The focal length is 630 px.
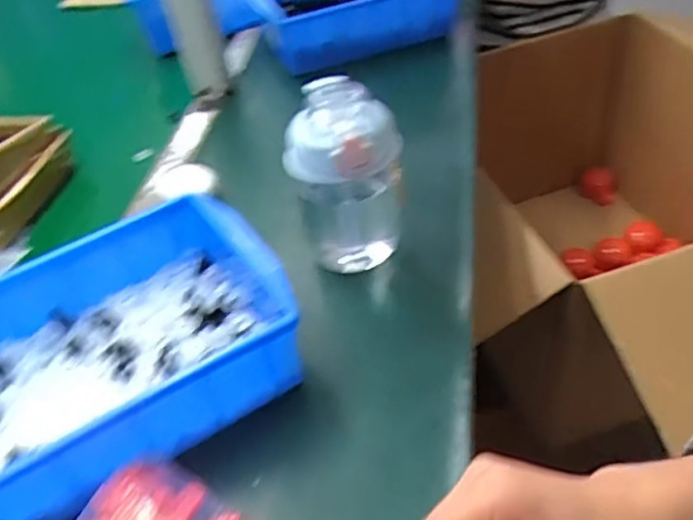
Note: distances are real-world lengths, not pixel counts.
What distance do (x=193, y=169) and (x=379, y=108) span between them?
23.2 cm

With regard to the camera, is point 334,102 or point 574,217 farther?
point 574,217

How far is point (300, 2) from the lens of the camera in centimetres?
93.2

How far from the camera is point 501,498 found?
27.7cm

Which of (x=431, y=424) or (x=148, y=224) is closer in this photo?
(x=431, y=424)

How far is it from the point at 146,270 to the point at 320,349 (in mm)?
166

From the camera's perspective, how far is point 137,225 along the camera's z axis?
0.508 m

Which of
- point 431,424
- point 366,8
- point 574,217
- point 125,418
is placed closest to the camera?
point 125,418

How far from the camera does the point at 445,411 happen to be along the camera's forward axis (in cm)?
43.8

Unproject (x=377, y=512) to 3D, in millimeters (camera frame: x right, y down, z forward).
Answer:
(21, 171, 426)

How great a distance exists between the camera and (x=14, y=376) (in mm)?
468

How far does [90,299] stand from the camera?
1.696ft

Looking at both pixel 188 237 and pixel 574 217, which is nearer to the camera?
pixel 188 237

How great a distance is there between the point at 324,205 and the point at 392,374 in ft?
0.463

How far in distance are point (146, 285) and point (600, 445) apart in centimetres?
64.8

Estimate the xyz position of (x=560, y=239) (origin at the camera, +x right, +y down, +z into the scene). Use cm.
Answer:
(39.6, -3.7, 116.4)

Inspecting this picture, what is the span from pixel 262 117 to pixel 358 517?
0.518 meters

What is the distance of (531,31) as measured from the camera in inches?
42.20

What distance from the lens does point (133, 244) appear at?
515mm

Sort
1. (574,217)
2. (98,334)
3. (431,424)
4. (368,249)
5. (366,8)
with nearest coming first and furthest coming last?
(431,424)
(98,334)
(368,249)
(366,8)
(574,217)

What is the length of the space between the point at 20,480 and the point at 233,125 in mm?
512

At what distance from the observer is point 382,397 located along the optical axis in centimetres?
45.7

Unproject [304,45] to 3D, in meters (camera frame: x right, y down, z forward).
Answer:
(-0.053, -0.266, 0.783)
